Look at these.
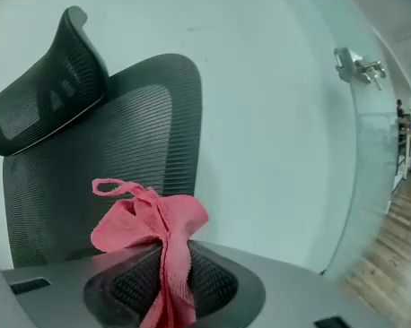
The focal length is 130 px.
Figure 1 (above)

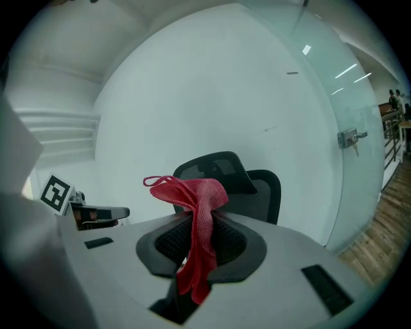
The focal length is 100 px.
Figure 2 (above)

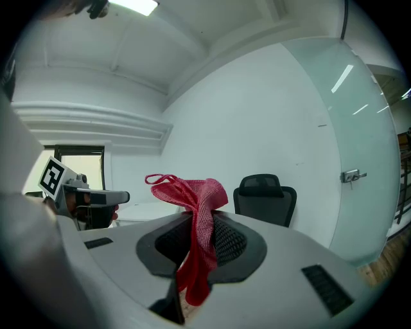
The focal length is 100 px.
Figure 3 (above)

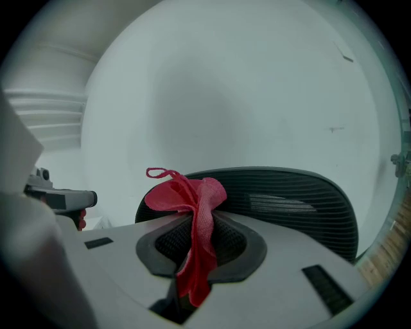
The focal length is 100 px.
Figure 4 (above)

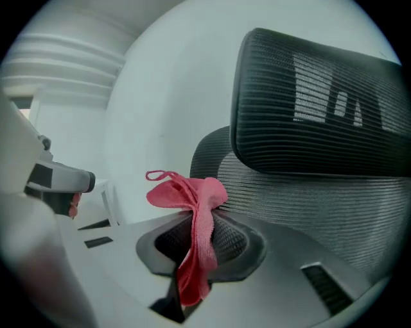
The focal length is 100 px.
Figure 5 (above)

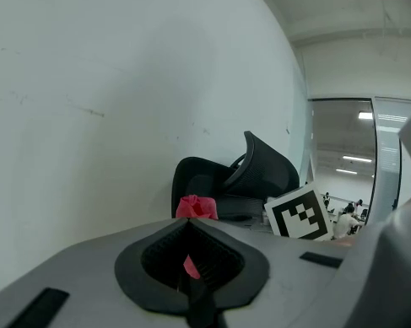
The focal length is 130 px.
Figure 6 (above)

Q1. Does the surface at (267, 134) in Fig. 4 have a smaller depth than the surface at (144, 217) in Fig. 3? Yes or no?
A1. Yes

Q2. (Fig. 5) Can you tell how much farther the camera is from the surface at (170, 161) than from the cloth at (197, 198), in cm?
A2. 18.2 cm

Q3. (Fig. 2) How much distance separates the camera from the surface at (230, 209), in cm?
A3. 39.2 cm

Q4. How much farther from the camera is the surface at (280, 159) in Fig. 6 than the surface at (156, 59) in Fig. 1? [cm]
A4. 26.5 cm

